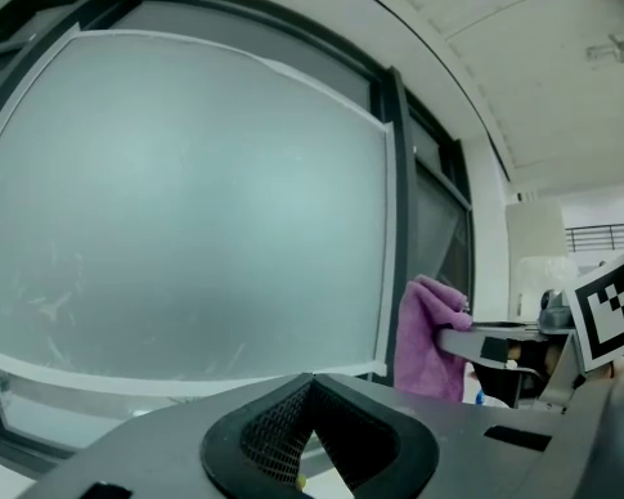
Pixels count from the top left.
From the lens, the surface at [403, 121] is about 90cm away.
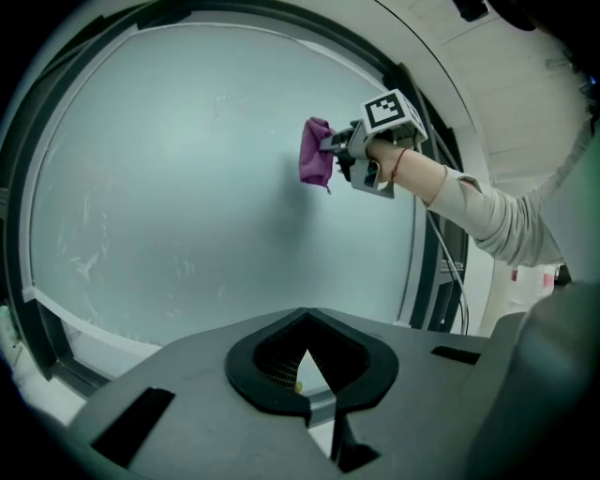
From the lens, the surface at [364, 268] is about 42cm away.
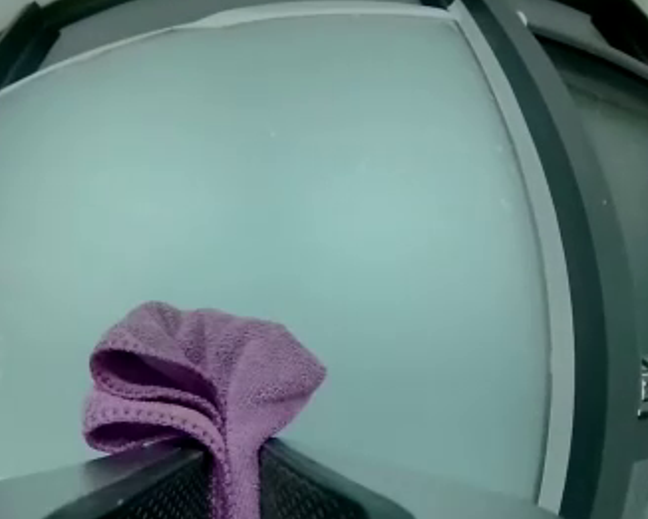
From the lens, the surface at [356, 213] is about 50cm away.
